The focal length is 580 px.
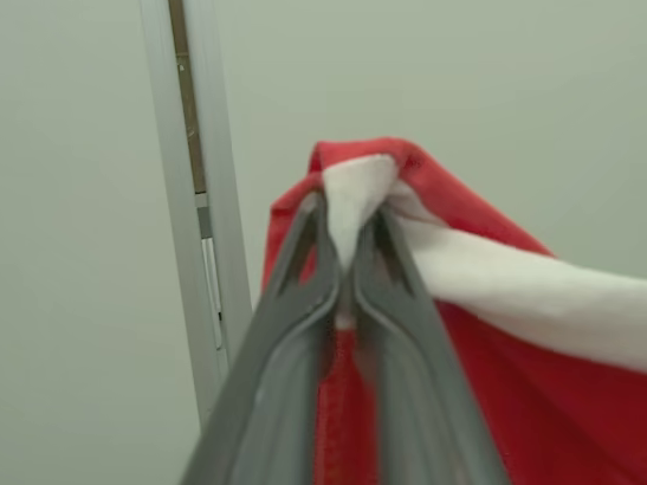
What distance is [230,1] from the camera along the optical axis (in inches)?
27.09

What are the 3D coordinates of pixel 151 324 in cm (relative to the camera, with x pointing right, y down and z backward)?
(-19.7, 9.3, -67.8)

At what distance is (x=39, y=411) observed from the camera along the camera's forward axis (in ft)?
2.092

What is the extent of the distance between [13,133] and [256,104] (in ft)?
0.902

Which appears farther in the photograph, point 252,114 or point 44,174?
point 252,114

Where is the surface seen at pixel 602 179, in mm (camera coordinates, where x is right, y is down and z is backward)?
(477, -109, -972)

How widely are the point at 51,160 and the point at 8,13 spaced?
0.527 feet

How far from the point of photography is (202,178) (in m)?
0.695

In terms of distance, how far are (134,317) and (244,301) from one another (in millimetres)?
130

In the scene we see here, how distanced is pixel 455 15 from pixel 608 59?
1.078 ft

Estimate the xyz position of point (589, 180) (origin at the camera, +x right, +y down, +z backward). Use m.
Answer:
(0.448, -0.106, -0.958)

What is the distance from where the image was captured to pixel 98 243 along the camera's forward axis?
0.645 m

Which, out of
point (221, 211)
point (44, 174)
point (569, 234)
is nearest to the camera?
point (44, 174)

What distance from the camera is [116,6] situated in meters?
0.625

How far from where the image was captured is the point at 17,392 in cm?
62.6

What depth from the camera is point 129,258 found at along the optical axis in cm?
66.0

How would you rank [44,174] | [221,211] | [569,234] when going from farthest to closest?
[569,234] → [221,211] → [44,174]

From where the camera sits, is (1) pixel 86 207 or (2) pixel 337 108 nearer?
(1) pixel 86 207

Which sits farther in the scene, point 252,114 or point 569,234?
point 569,234

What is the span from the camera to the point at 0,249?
1.983ft

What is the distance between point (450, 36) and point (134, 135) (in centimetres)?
48.0

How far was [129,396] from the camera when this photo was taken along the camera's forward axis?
67.7cm

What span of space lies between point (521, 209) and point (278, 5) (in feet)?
1.585
